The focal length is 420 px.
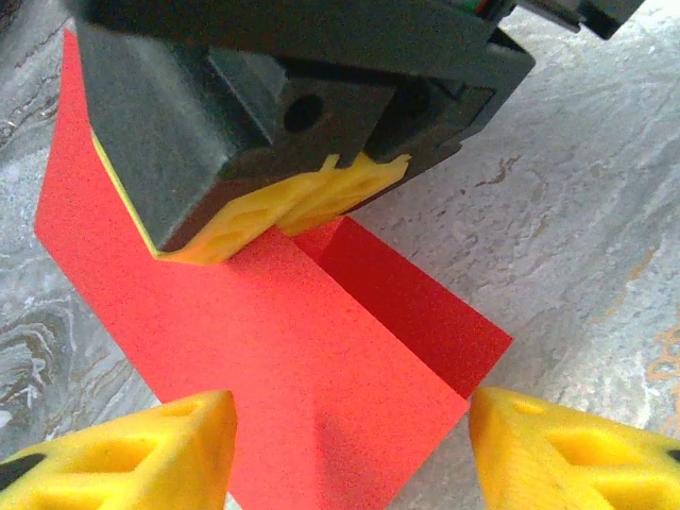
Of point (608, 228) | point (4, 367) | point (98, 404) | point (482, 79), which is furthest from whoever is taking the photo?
point (4, 367)

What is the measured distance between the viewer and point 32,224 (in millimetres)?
206

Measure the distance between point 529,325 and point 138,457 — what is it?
0.339ft

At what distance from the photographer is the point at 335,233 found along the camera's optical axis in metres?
0.148

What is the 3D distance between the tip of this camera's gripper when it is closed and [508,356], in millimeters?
54

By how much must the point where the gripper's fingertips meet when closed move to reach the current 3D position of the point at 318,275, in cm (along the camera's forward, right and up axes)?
(0.8, -0.8, 3.0)

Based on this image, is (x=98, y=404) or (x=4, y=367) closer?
(x=98, y=404)

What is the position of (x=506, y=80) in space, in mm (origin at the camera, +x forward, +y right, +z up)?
(66, 26, 28)

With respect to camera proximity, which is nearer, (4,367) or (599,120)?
(599,120)

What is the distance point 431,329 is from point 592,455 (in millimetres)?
61

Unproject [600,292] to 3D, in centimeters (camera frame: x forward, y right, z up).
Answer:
(11.7, 7.2, -1.0)

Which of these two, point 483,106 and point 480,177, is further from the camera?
point 480,177

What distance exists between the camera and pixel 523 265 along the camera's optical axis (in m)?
0.125

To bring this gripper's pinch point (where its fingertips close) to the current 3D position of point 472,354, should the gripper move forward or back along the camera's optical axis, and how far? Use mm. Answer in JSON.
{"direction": "forward", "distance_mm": 30}

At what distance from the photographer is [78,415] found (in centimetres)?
17.0

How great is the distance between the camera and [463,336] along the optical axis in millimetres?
125

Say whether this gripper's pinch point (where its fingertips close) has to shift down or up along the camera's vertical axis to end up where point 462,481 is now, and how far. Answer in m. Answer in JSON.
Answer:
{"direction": "down", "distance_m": 0.030}

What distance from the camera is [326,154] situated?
0.062 meters

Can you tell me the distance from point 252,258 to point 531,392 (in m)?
0.086

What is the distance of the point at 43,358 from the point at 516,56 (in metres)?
0.215

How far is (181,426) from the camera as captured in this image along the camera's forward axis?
2.85 inches

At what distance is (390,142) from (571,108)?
0.090 metres

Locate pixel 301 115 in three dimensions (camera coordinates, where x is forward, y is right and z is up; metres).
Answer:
(0.053, -0.006, 0.018)

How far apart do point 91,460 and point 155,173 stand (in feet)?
0.157

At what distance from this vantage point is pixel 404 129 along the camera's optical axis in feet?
0.228

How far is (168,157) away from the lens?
6.4 centimetres

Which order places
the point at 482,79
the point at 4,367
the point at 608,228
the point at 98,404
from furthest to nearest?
the point at 4,367 → the point at 98,404 → the point at 608,228 → the point at 482,79
